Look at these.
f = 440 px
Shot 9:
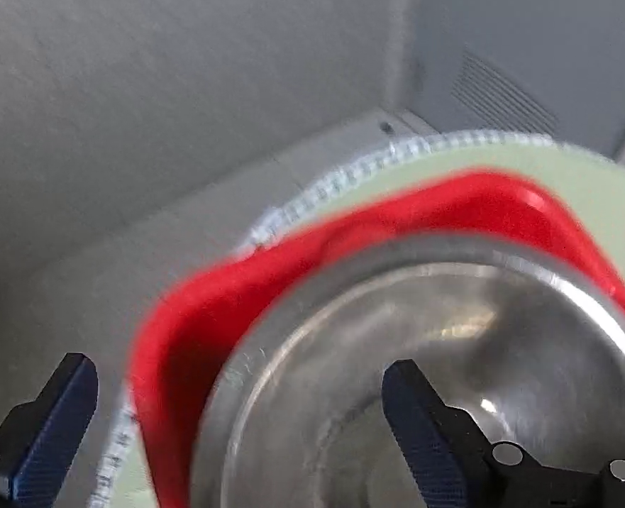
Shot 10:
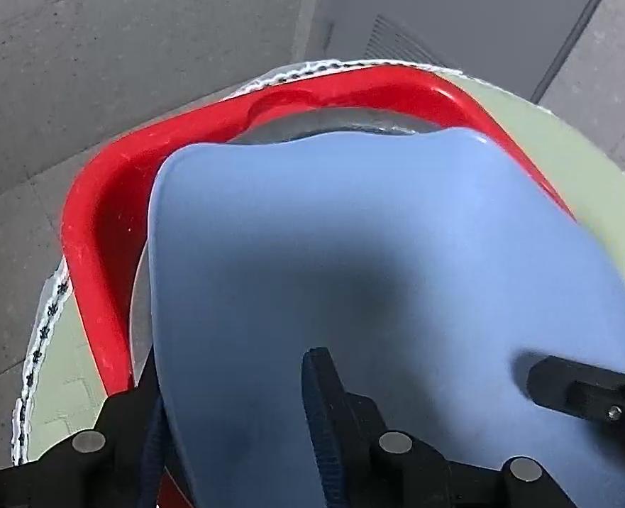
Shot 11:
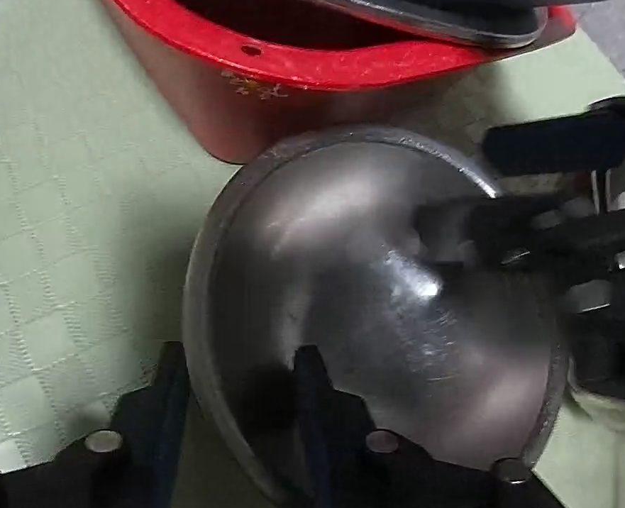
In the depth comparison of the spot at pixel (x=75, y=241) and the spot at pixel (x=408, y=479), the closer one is the spot at pixel (x=408, y=479).
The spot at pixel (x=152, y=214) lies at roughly 18 centimeters from the camera.
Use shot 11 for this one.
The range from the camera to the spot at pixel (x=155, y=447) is 8 centimeters.
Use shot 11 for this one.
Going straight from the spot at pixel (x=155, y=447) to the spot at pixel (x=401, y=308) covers 9 centimeters.
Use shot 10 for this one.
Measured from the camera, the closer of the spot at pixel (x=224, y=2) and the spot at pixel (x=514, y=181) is the spot at pixel (x=514, y=181).
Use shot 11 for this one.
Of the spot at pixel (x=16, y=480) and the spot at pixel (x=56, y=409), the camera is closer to the spot at pixel (x=16, y=480).
